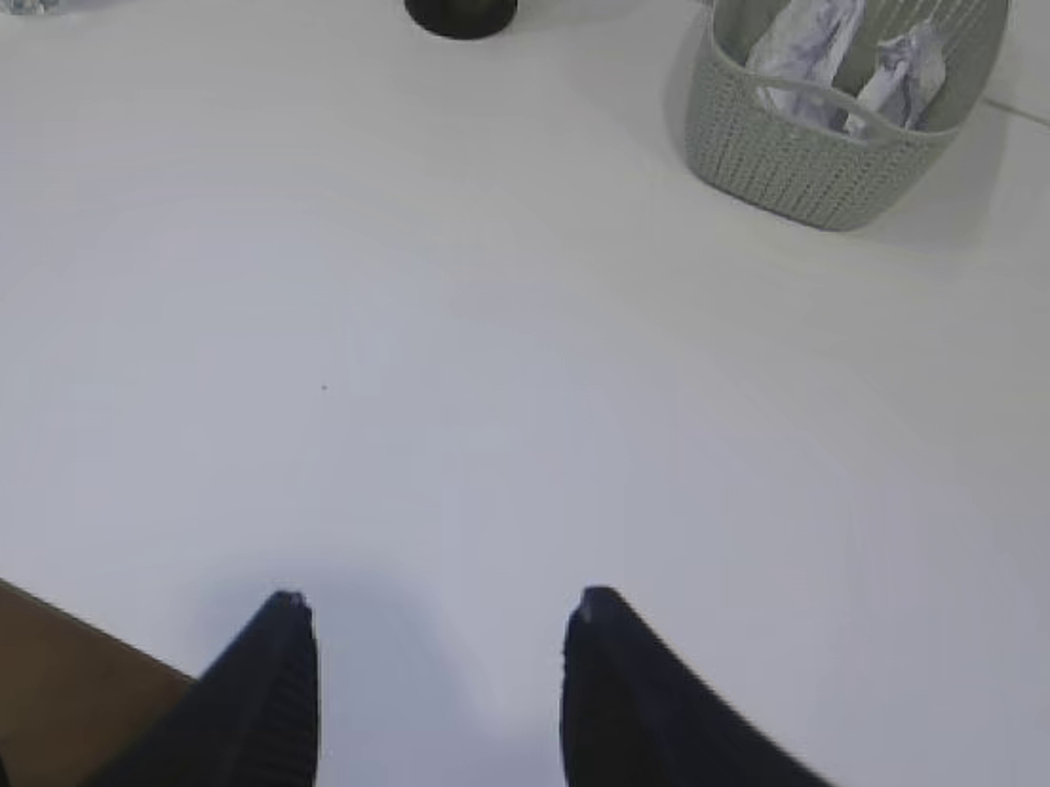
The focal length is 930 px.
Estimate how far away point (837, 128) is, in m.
0.558
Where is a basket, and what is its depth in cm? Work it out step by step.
Pixel: (824, 179)
Edges: (687, 115), (967, 115)
Apparent span = 967 - 687 = 280 px
Real span: about 15.6 cm
Depth = focal length * real span / apparent span = 930 * 15.6 / 280 = 51.8 cm
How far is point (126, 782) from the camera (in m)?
0.077
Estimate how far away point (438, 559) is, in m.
0.448
